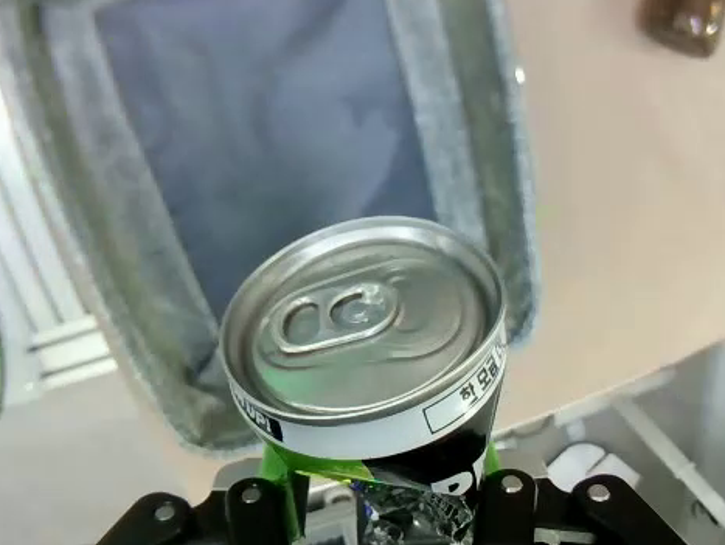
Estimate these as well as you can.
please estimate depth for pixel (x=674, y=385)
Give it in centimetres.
Pixel (x=674, y=385) sits about 160 centimetres away.

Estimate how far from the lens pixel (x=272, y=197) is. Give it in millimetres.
Looks like 322 millimetres.

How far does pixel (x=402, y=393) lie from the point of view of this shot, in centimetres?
Roughly 10 centimetres.

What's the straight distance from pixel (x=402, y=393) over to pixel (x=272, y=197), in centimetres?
Estimated: 24 centimetres.

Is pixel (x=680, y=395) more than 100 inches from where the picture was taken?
no

